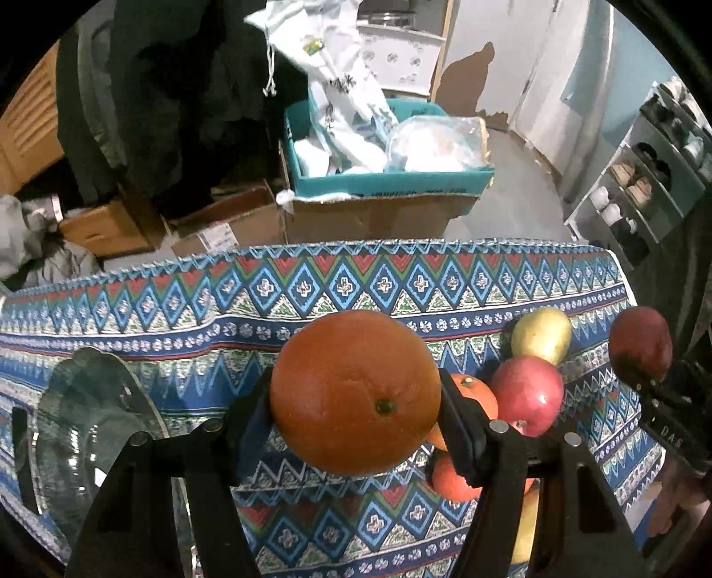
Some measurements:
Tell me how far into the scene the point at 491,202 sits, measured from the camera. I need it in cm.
From the lens, the point at 491,202 is about 94.0 centimeters away.
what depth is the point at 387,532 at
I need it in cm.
The depth of the point at 387,532 is 15.7 centimeters.
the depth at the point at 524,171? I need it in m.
Relative to the camera, the point at 524,171 sits at a depth of 1.128 meters.
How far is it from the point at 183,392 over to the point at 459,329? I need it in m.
The straight-line distance between the point at 183,392 and the point at 459,329 is 0.261 meters.
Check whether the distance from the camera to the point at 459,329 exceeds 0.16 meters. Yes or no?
Yes.
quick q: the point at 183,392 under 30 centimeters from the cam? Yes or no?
Yes.
